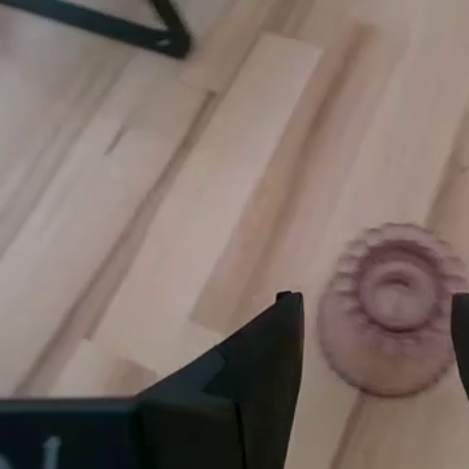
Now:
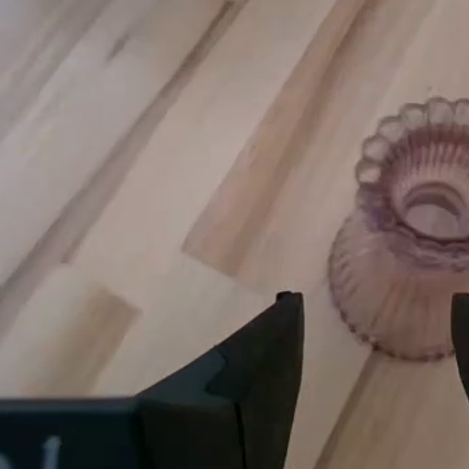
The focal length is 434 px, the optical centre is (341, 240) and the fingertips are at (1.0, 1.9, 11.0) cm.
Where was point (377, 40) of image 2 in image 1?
[342, 122]
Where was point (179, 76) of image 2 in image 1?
[175, 161]
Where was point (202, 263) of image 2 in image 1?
[209, 330]
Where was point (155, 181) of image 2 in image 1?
[161, 259]
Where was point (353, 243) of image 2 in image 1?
[336, 304]
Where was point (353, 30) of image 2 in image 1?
[321, 112]
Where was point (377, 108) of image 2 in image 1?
[347, 183]
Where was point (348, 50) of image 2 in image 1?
[319, 129]
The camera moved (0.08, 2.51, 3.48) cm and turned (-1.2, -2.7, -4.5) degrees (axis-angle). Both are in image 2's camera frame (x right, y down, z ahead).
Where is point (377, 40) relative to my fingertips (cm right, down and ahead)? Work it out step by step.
Same point in image 1: (342, 122)
Lens distortion: small
With the camera's turn undone = (342, 122) rotated by (1.2, 2.7, 4.5) degrees = (372, 113)
Parallax in y = 113 - 40 = 73 px
Pixels from centre = 113 - 240 = -127 px
Depth = (focal length * move down - pixels from centre * move ahead) / parallax = (434 * 2.51 - (-127) * 3.48) / 73 = (1089.34 - (-441.96)) / 73 = 1531.3 / 73 = 21.0 cm
Right of the camera = (x - centre x) * depth / focal length = (377 - 341) * 21.0 / 434 = 1.7 cm
Down from the camera = (y - centre y) * depth / focal length = (40 - 240) * 21.0 / 434 = -9.7 cm
From the fingertips = (right, down, depth) - fingertips = (1.7, -9.7, 21.0) - (1.0, 1.9, 11.0) = (0.7, -11.6, 10.0) cm
Between the fingers? no
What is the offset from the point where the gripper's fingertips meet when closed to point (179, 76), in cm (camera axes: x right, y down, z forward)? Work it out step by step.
Same point in image 1: (175, 161)
Lens distortion: small
With the camera's turn undone = (175, 161) rotated by (1.2, 2.7, 4.5) degrees = (204, 141)
Parallax in y = 141 - 76 = 65 px
Pixels from centre = 141 - 240 = -99 px
Depth = (focal length * move down - pixels from centre * move ahead) / parallax = (434 * 2.51 - (-99) * 3.48) / 65 = (1089.34 - (-344.52)) / 65 = 1433.86 / 65 = 22.1 cm
Right of the camera = (x - centre x) * depth / focal length = (179 - 341) * 22.1 / 434 = -8.2 cm
Down from the camera = (y - centre y) * depth / focal length = (76 - 240) * 22.1 / 434 = -8.4 cm
From the fingertips = (right, down, depth) - fingertips = (-8.2, -8.4, 22.1) - (1.0, 1.9, 11.0) = (-9.2, -10.3, 11.1) cm
Between the fingers? no
